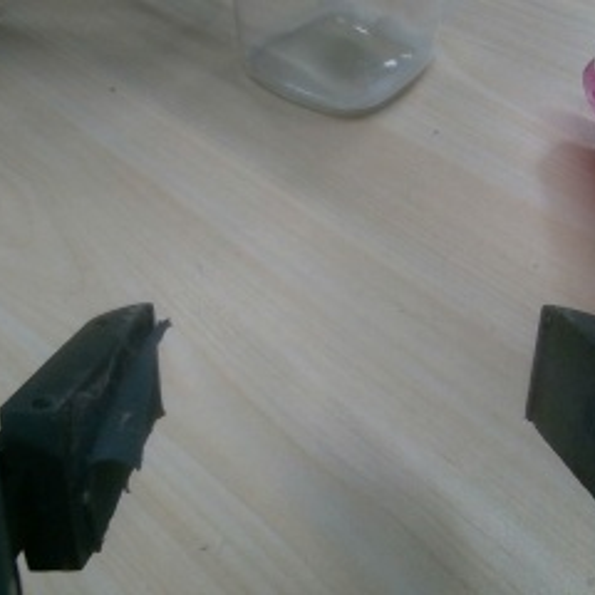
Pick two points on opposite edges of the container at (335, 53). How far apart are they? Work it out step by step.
Real size ≈ 8.4 cm
Edge pixels: (244, 57), (432, 57)
Size in the image = 432 - 244 = 188 px
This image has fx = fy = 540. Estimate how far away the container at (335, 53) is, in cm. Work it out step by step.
Depth = focal length * real size / size in the image = 540 * 8.4 / 188 = 24.1 cm
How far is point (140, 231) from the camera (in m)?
0.188
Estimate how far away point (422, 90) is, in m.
0.226
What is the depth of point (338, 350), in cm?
16.0
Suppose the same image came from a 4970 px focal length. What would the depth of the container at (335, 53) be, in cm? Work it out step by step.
Depth = focal length * real size / size in the image = 4970 * 8.4 / 188 = 222.1 cm
